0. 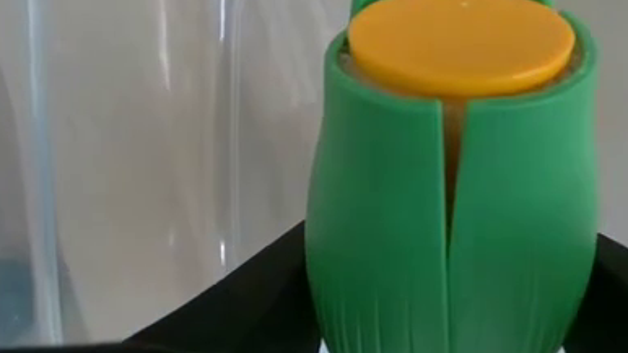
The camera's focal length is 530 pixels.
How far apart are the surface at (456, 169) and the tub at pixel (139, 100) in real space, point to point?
4.4 inches
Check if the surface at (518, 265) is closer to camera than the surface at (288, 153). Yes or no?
Yes
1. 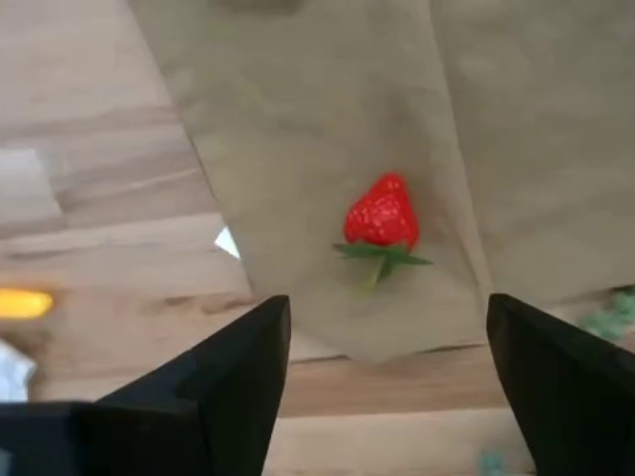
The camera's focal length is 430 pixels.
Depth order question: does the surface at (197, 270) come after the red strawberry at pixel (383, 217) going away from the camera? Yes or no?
Yes
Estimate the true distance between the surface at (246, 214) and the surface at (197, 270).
1.8 inches
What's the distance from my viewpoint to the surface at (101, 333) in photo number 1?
10.3 inches
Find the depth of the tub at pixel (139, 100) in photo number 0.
6.1 inches
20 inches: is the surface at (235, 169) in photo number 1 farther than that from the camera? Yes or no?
No
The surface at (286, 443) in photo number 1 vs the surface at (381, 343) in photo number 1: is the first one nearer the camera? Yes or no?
No
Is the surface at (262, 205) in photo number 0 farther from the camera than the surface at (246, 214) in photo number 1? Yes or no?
No
